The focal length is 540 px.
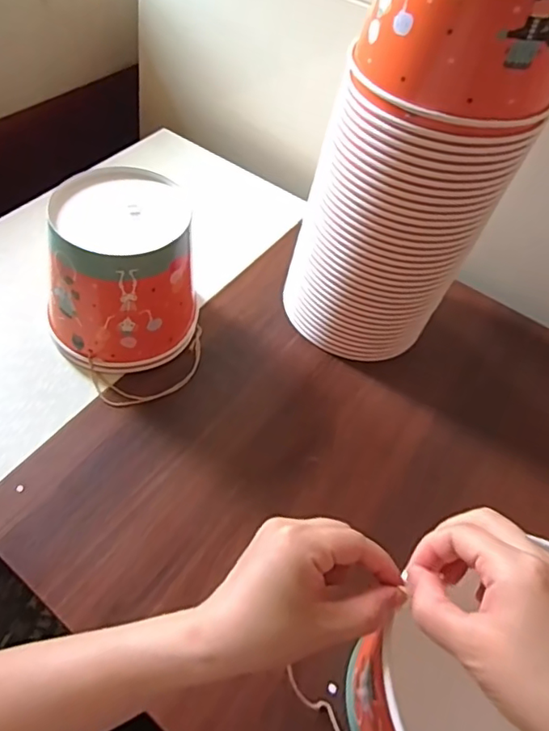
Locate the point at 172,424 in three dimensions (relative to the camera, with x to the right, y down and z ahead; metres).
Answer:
(-0.102, 0.055, 0.524)

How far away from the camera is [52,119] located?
99.0 cm

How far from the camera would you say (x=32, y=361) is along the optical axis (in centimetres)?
53.7

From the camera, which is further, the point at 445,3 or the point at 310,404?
the point at 310,404

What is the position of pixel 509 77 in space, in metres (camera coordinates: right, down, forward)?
(0.156, -0.197, 0.370)

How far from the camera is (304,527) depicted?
0.32 meters

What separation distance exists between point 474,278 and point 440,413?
1.198 ft

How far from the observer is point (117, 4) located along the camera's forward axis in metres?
0.93

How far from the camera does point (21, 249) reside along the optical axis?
61.5 centimetres

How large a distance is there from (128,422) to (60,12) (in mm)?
806

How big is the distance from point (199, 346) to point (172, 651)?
0.33 m

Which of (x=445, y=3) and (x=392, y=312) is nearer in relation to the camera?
(x=445, y=3)

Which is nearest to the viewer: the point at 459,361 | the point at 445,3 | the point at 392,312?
the point at 445,3

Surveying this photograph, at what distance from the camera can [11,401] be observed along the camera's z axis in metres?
0.51

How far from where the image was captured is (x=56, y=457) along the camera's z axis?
1.589ft

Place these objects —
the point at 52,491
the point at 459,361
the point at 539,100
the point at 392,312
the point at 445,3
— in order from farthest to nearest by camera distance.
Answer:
the point at 459,361, the point at 392,312, the point at 52,491, the point at 539,100, the point at 445,3

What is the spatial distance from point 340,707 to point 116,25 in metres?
1.10

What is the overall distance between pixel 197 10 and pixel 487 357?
683mm

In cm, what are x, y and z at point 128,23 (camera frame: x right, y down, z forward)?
(-28.4, -67.1, 96.2)

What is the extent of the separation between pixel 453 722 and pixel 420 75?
0.46 metres

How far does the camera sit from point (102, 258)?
443 millimetres

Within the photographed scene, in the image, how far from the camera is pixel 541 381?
0.64m

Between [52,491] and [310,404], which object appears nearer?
[52,491]
